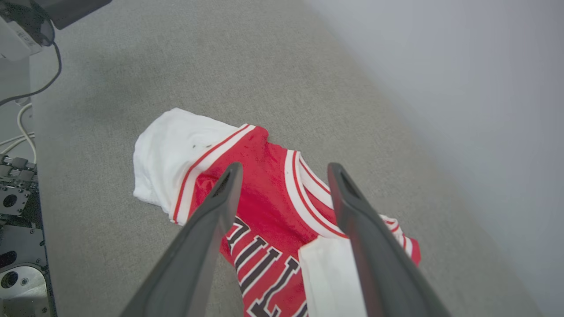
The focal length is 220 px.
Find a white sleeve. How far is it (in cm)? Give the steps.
Position in the image: (181, 134)
Edge pixels: (139, 198), (200, 115)
Apparent span = √((200 − 139)² + (198 − 115)²) = 103 px
Real span ≈ 11.9 cm
Distance from the camera = focal length × real span / apparent span = 220 × 11.9 / 103 = 25.4 cm
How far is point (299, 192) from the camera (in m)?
0.240
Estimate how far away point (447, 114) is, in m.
0.430
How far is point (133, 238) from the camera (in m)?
0.222
